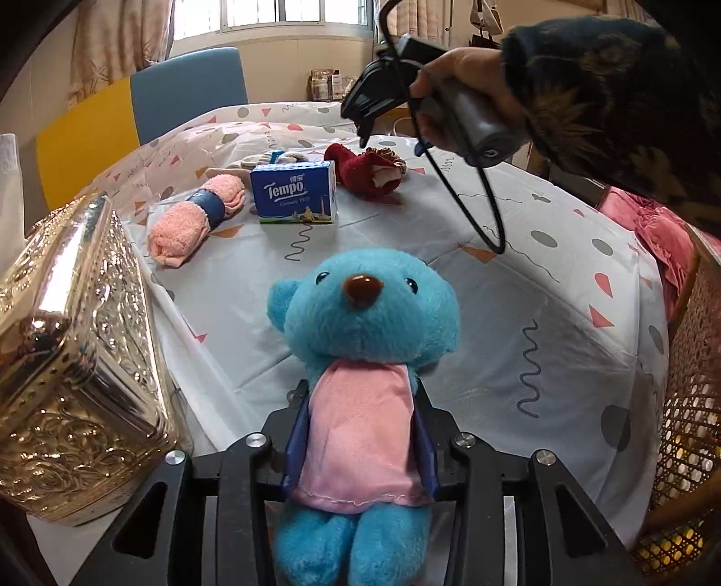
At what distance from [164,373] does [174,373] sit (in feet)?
0.04

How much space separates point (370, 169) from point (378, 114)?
6.6 cm

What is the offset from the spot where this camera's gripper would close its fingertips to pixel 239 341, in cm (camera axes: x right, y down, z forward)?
(-6.8, -1.9, 1.7)

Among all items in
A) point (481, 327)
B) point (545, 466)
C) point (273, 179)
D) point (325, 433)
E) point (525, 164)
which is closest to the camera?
point (545, 466)

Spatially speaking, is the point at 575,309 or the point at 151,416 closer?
the point at 151,416

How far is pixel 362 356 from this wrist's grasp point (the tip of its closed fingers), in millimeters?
35

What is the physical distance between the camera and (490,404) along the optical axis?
0.12 m

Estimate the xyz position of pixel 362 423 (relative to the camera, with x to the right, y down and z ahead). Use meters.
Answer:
(0.001, 0.036, 0.087)

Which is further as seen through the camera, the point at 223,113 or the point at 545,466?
the point at 223,113

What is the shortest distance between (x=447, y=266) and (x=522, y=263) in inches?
2.83

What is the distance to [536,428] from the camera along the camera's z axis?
0.349ft

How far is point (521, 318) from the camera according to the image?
15.6cm

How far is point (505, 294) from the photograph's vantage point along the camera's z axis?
0.562 feet

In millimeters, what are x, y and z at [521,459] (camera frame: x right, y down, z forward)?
(53, 47, 69)

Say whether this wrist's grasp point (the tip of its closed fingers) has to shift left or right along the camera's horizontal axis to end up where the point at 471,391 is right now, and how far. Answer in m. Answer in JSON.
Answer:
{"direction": "right", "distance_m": 0.056}

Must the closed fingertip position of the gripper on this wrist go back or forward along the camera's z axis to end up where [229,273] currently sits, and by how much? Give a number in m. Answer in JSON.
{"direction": "forward", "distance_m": 0.060}

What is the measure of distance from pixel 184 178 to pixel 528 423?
1.663ft

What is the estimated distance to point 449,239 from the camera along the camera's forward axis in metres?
0.22

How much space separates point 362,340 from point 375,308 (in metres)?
0.01

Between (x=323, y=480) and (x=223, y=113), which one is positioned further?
(x=223, y=113)

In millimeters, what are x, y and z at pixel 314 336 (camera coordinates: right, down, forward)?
(-16, 8, 102)

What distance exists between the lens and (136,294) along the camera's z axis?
0.12 meters

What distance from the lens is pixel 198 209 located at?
0.20 metres

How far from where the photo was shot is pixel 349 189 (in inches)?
11.06

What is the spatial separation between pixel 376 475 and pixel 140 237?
1.053ft

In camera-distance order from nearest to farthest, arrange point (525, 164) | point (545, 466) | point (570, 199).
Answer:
point (545, 466)
point (570, 199)
point (525, 164)

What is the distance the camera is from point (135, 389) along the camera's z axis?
0.07 meters
